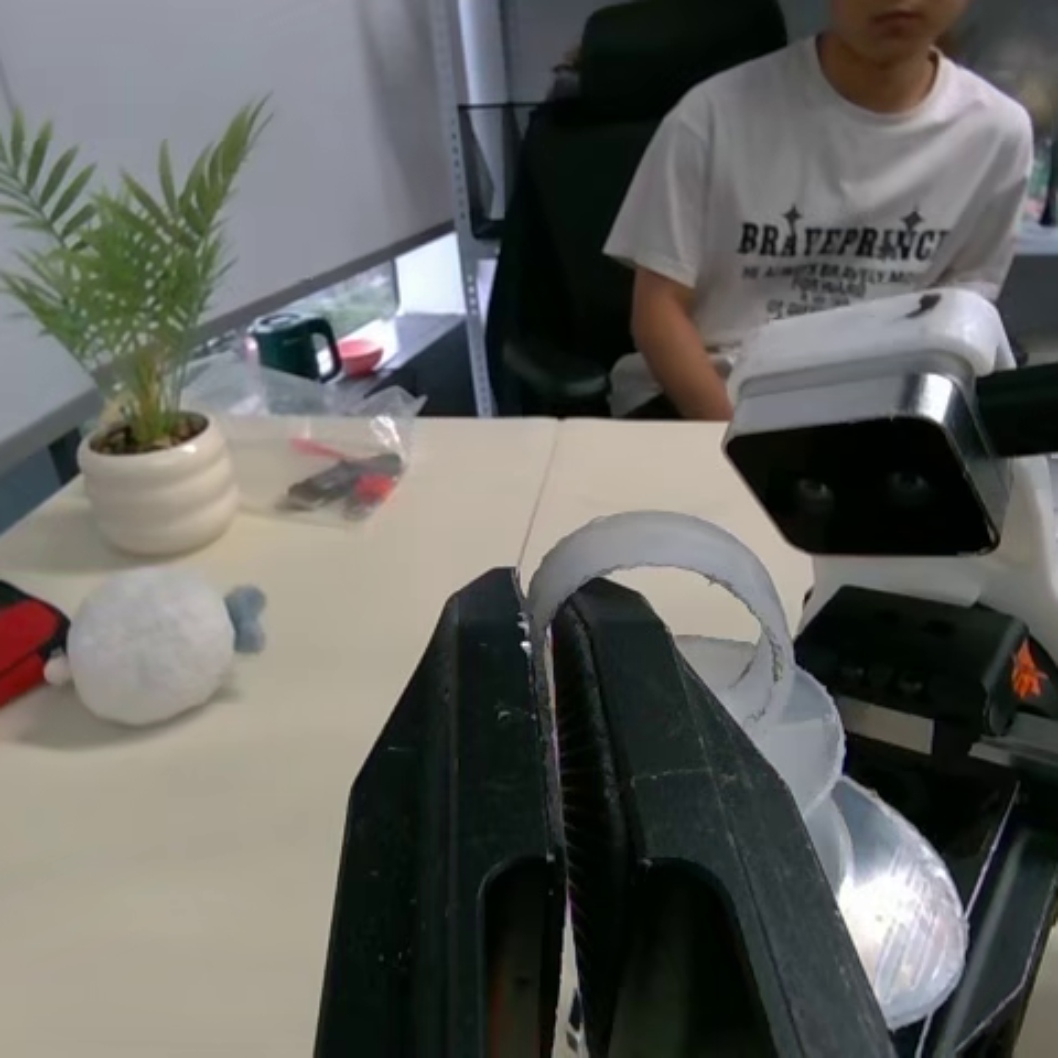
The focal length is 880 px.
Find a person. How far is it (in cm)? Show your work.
Pixel: (827, 199)
Endpoints: (636, 275), (1017, 103)
Span in pixels = √((1017 - 636)² + (275 - 103)²) = 418 px
Physical span ≈ 49.2 cm
Depth = focal length · physical span / span in pixels = 880 · 49.2 / 418 = 103.6 cm
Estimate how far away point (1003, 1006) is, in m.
0.123
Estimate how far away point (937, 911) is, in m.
0.111
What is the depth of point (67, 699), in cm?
44.7
